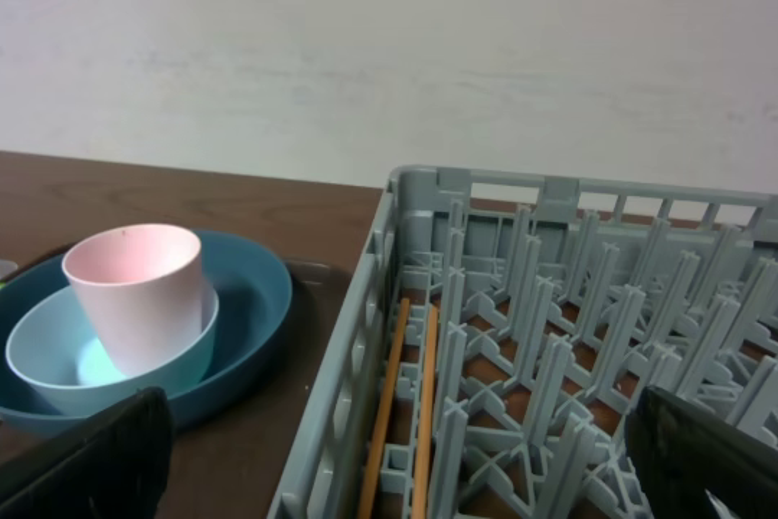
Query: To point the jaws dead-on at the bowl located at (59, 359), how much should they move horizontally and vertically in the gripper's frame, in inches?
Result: Shift 8.3 inches left and 4.3 inches down.
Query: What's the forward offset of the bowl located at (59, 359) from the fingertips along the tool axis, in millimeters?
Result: Close to 165 millimeters.
